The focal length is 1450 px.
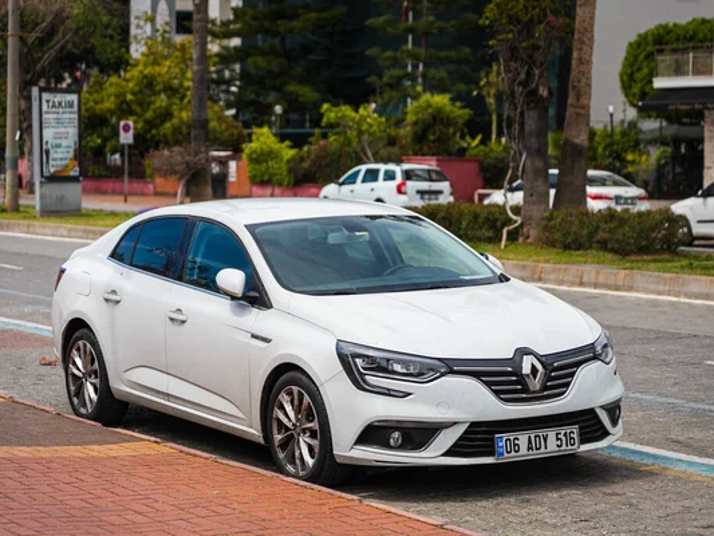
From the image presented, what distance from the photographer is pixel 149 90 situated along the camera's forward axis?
6275 cm

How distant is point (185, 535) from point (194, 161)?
95.1 feet

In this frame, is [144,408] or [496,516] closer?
[496,516]

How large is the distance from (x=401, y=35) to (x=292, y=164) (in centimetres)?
2077

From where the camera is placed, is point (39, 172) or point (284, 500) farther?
point (39, 172)

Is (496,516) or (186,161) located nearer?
(496,516)

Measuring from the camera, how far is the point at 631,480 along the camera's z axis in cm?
783

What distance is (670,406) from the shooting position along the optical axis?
10.2m

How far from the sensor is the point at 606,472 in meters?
8.02

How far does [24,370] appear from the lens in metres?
12.1

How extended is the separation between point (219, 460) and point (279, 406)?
1.74 ft

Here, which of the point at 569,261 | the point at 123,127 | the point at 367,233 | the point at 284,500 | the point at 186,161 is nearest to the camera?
the point at 284,500

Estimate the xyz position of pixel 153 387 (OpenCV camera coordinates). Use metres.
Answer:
(-1.26, 0.74, 8.98)

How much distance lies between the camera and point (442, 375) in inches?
285

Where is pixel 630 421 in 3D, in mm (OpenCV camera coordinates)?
(1818, 1020, 9618)

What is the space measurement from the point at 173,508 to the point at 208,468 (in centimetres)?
104

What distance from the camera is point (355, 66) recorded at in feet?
248

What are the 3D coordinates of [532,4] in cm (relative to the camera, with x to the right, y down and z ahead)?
(295, -443, 2433)

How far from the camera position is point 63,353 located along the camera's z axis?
10007mm

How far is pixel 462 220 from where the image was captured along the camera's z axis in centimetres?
2545

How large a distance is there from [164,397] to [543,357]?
8.61ft

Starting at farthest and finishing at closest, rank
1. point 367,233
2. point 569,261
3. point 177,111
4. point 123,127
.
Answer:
point 177,111, point 123,127, point 569,261, point 367,233

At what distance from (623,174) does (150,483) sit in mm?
48770
